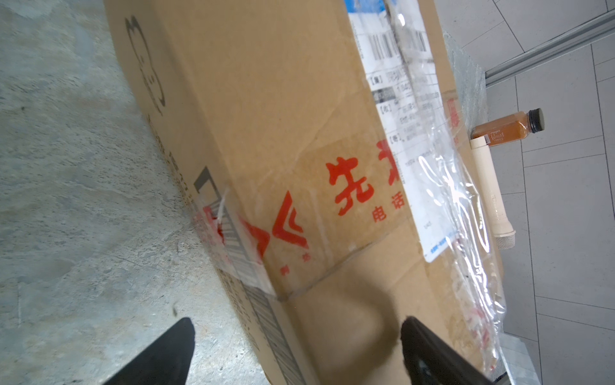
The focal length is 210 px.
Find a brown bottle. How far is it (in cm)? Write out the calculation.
Pixel: (509, 129)
Edges: (504, 117), (512, 141)
Size in the image = √((512 − 504)² + (141 − 117)²) = 25 px
Physical size ≈ 5.0 cm
Distance from the camera = focal length × physical size / size in the image = 210 × 5.0 / 25 = 42.0 cm
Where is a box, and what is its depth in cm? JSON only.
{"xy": [246, 75], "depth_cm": 7.3}
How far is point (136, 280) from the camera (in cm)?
15.5
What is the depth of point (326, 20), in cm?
9.1
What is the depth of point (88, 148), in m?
0.147
